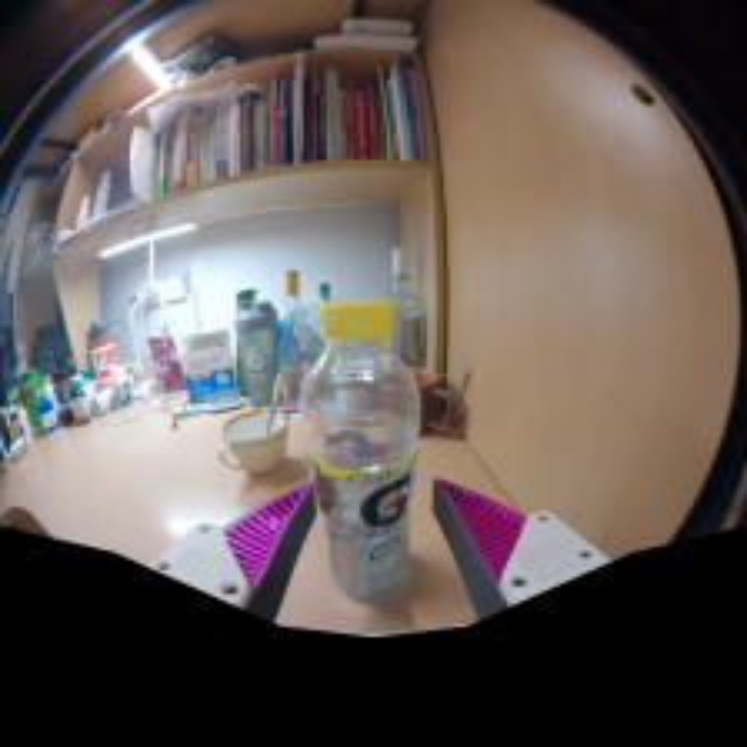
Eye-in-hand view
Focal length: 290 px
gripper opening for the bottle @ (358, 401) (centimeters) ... 6.5
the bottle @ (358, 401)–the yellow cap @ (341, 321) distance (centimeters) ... 4.2
